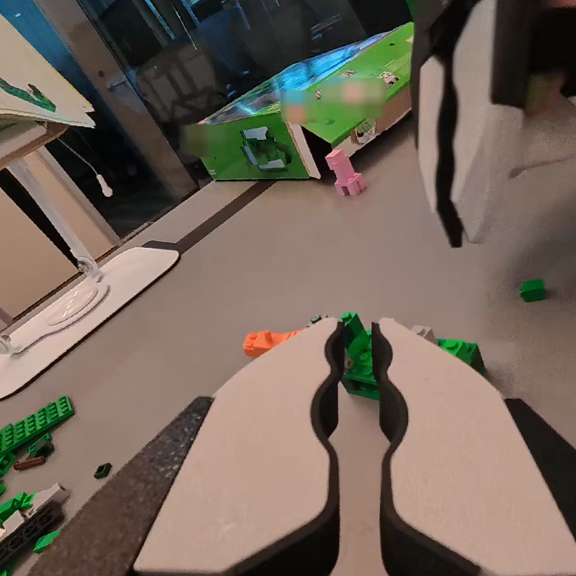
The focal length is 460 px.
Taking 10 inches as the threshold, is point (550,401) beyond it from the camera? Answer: nope
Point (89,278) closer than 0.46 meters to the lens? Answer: nope
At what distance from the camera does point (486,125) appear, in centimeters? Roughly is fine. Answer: 18 centimeters
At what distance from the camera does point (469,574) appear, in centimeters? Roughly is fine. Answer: 6 centimeters
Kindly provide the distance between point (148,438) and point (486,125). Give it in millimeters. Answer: 251 millimeters
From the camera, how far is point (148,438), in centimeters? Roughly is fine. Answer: 29 centimeters
